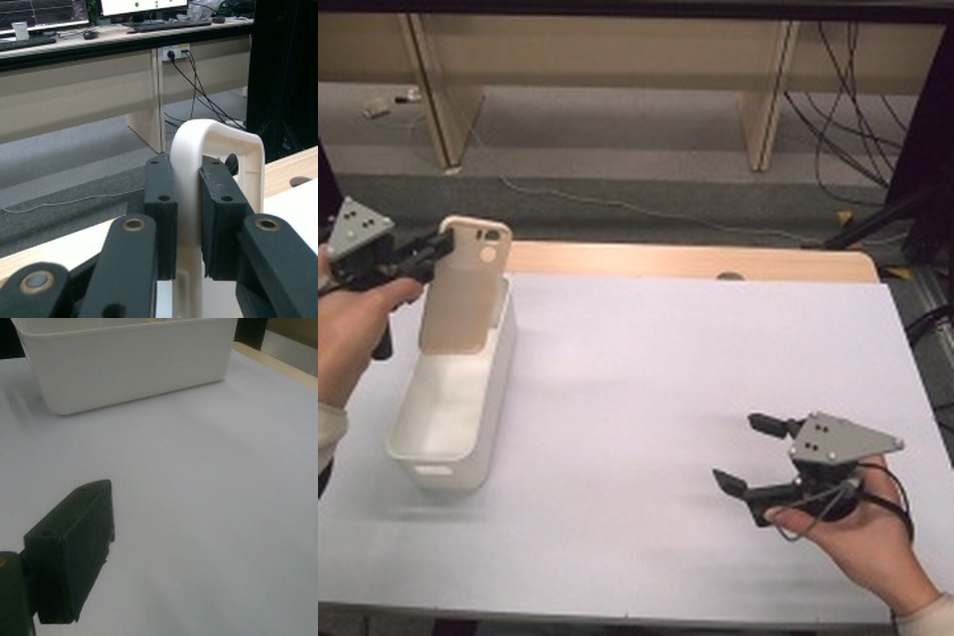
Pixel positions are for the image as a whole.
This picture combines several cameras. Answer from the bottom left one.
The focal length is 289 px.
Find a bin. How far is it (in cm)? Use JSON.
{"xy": [129, 358], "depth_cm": 33.6}
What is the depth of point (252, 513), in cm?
24.5
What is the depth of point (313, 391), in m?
0.43
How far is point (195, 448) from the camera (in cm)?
30.8
